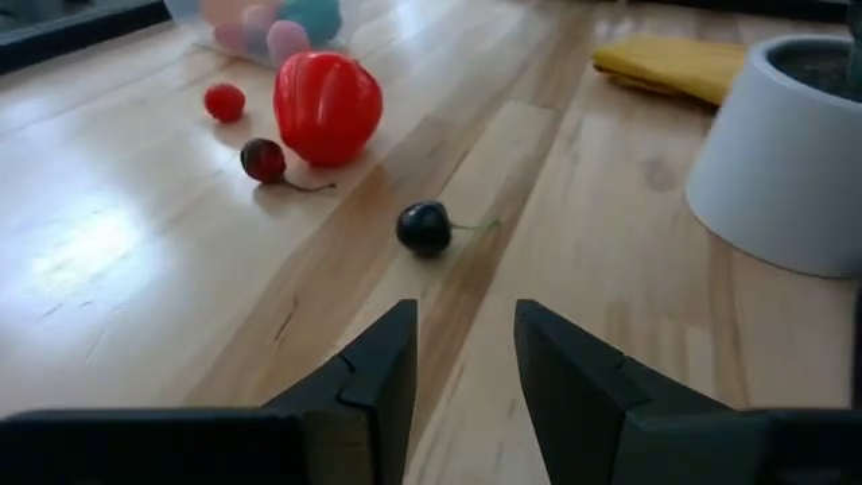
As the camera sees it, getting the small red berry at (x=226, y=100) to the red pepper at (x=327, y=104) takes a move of 0.078 m right, 0.021 m down and 0.054 m back.
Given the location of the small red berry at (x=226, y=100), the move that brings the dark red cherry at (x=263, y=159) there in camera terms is 0.044 m left, 0.048 m up and 0.051 m forward.
